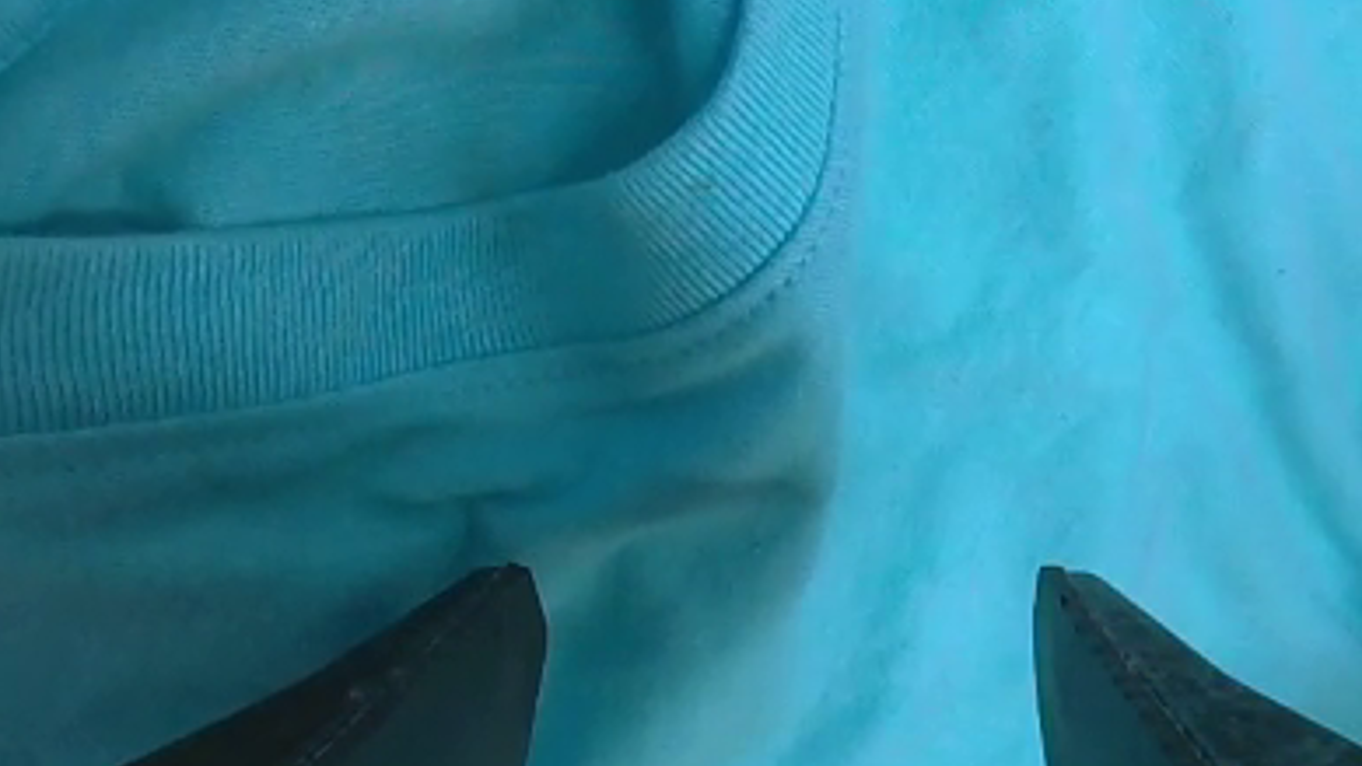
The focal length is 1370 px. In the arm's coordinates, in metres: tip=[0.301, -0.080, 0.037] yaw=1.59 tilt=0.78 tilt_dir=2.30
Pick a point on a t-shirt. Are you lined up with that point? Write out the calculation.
T-shirt: at (779, 113)
Going straight down, the gripper lands at: (724, 552)
Gap right in the picture ~ 0.001 m
Gap up in the picture ~ 0.051 m
Picture right, in the arm's axes = (cos(yaw), sin(yaw)) = (cos(1.59), sin(1.59)) = (-0.019, 1.000)
Picture up, in the arm's axes = (-sin(yaw), cos(yaw)) = (-1.000, -0.019)
Move = gap right * picture right + gap up * picture up = 0.001 * (-0.019, 1.000) + 0.051 * (-1.000, -0.019) = (-0.051, 0.000) m
Goal = tip + move = (0.301, -0.080) + (-0.051, 0.000) = (0.250, -0.080) m
Length of the move = sqrt((-0.051)**2 + 0.000**2) = 0.051 m
Lined up (within 0.02 m)? 0.051 >= 0.02, so no
